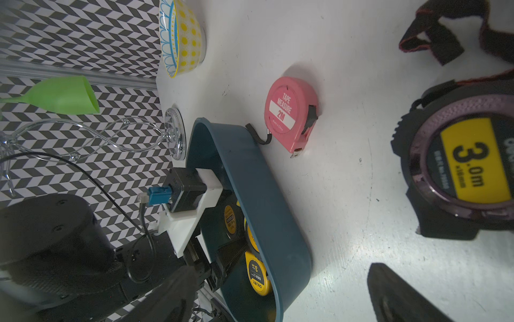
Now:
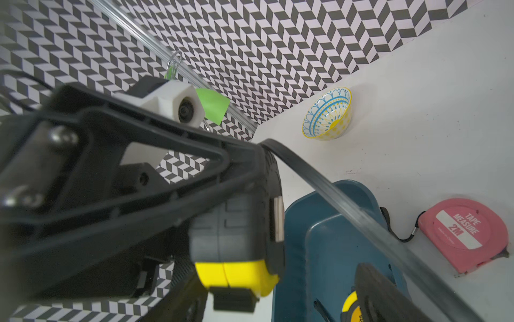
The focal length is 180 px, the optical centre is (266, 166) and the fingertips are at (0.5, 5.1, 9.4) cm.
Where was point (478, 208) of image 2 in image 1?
[286, 83]
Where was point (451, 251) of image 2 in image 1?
[283, 137]
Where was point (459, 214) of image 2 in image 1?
[279, 98]
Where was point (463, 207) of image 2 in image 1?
[279, 89]
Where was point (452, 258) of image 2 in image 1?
[285, 144]
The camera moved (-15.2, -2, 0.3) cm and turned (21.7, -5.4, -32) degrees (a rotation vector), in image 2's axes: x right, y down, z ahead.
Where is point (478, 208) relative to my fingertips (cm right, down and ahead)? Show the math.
Match in image 1: (286, 83)
Lens distortion: small
Without the rotation = (286, 83) rotated by (-21.7, 5.4, 32) degrees = (321, 178)
Shift in x = 321 − 478 = -157 px
Pixels from centre = 321 − 266 = 55 px
Depth = (focal length × move right − pixels from centre × move ahead) ÷ shift = (180 × (-15.2) − 55 × 0.3) ÷ (-157) = (-2736 − 16.5) ÷ (-157) = -2752.5 ÷ (-157) = 17.5 cm
Right of the camera ≈ 20.7 cm
Down from the camera ≈ 3.8 cm
From the fingertips = (right, down, depth) − fingertips = (20.7, 3.8, 17.5) − (0.5, 5.1, 9.4) = (20.2, -1.3, 8.1) cm
Between the fingers? no
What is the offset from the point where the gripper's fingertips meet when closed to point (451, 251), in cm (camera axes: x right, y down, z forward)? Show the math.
Match in image 1: (283, 137)
Lens distortion: small
Without the rotation = (283, 137) rotated by (-21.7, 5.4, 32) degrees = (294, 222)
Shift in x = 294 − 451 = -157 px
Pixels from centre = 294 − 266 = 28 px
Depth = (focal length × move right − pixels from centre × move ahead) ÷ shift = (180 × (-15.2) − 28 × 0.3) ÷ (-157) = (-2736 − 8.4) ÷ (-157) = -2744.4 ÷ (-157) = 17.5 cm
Right of the camera ≈ 18.1 cm
Down from the camera ≈ 7.7 cm
From the fingertips = (right, down, depth) − fingertips = (18.1, 7.7, 17.5) − (0.5, 5.1, 9.4) = (17.6, 2.6, 8.1) cm
Between the fingers? no
